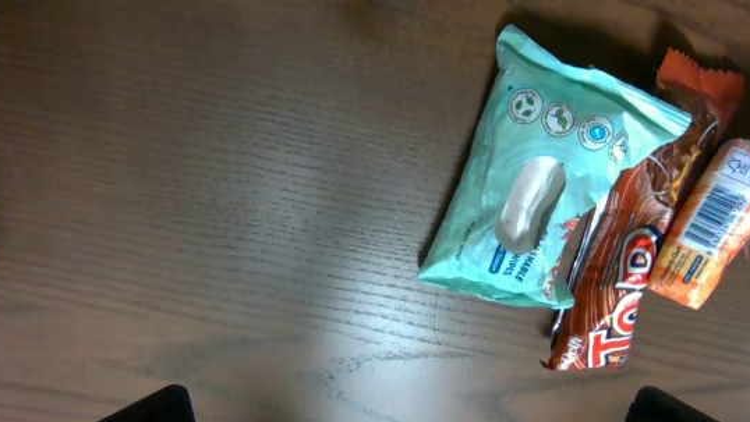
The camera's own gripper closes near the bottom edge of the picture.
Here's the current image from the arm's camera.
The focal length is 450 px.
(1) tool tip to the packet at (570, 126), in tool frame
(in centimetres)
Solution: Go 6.5 cm right, 3.8 cm up and 11.1 cm forward.
